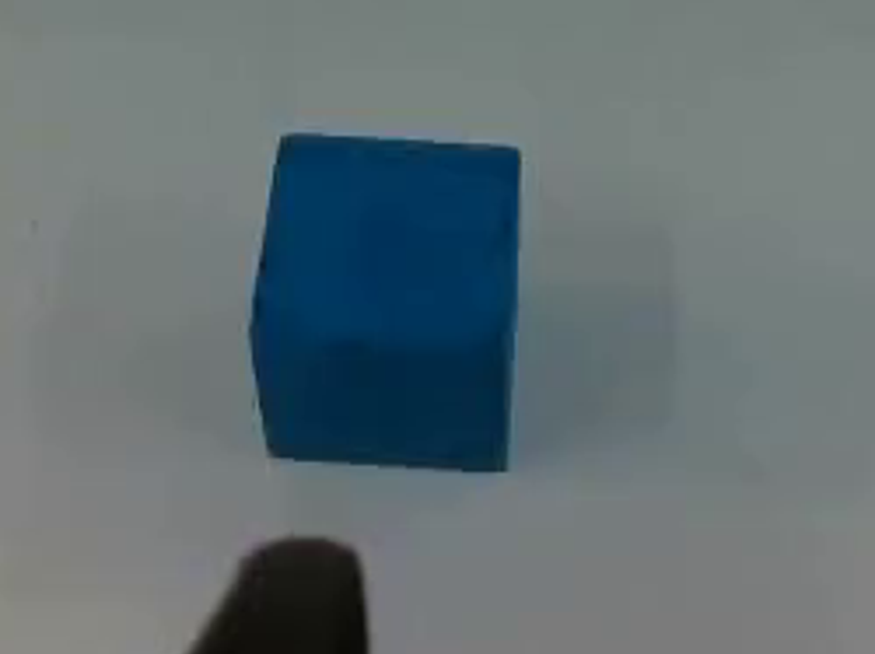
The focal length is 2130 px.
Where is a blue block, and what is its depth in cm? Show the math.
Location: (386, 253)
Opposite edges: (376, 461), (394, 140)
Span in the image = √((394 − 376)² + (461 − 140)²) = 322 px
True span ≈ 6.6 cm
Distance from the camera = focal length × true span ÷ span in the image = 2130 × 6.6 ÷ 322 = 43.7 cm
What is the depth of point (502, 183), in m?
0.426
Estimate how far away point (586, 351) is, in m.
0.460
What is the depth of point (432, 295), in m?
0.408
